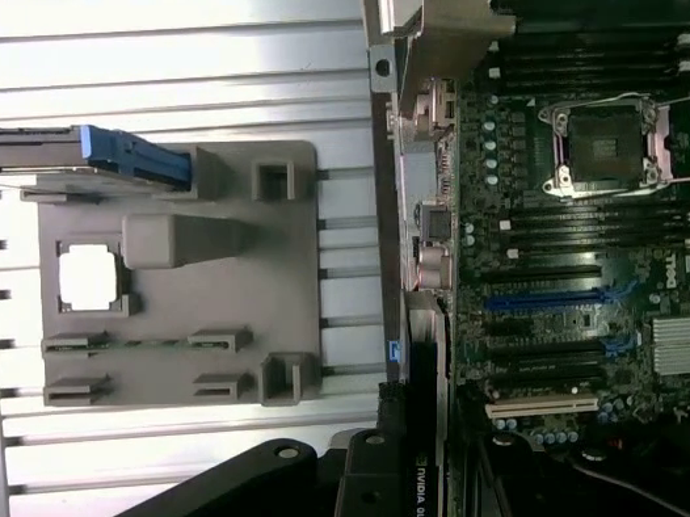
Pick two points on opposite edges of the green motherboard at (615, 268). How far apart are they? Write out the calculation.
Real size ≈ 30.0 cm
Edge pixels: (612, 41), (618, 423)
Size in the image = √((618 - 612)² + (423 - 41)²) = 382 px
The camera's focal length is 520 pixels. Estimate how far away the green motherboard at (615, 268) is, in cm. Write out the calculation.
Distance = focal length × real size / size in the image = 520 × 30.0 / 382 = 40.8 cm
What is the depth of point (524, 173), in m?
0.396
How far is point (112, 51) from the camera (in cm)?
41.1
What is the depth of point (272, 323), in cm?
41.4
